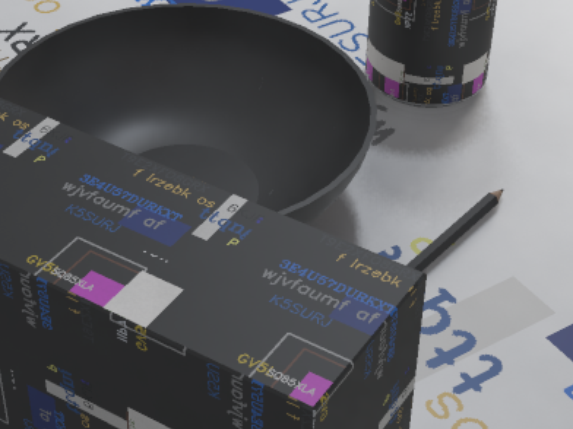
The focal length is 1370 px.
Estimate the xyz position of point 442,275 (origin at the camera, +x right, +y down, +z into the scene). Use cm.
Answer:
(7.1, 2.8, 63.1)

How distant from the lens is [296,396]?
358 mm

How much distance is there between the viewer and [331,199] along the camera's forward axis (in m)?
0.600

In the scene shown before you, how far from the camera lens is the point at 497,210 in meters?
0.667

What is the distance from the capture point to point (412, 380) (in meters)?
0.423

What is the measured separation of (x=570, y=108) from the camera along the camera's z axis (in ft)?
2.406

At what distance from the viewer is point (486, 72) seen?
736mm

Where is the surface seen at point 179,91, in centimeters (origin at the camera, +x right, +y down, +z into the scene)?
(-5.6, -6.4, 71.0)

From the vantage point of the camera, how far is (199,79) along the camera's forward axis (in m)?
0.712

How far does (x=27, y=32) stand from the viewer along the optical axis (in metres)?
0.782

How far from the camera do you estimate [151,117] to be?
705 mm

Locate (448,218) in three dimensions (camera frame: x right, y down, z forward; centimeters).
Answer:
(7.8, 0.2, 66.2)
